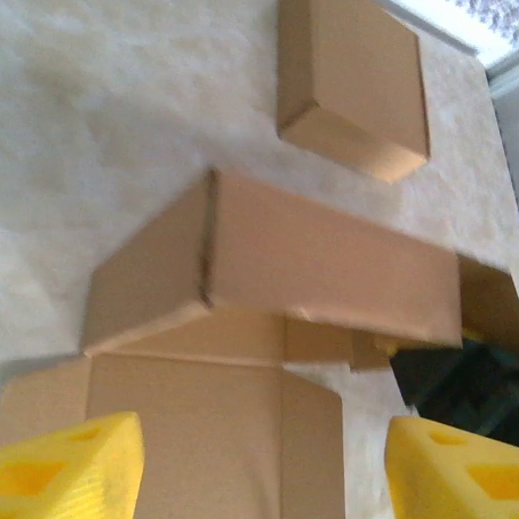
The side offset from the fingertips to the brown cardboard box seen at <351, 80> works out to 75 millimeters to the right.
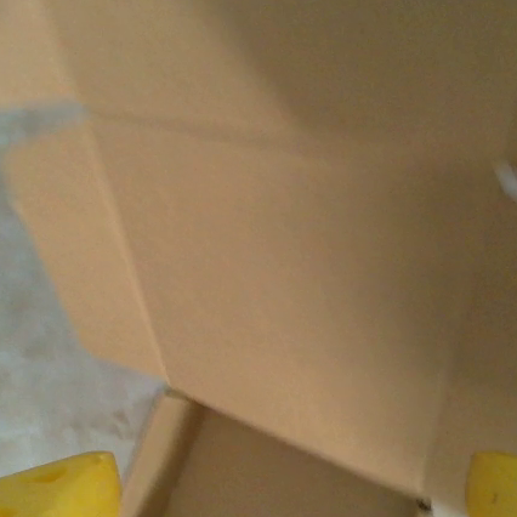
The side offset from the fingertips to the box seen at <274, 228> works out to 5 millimeters to the left.
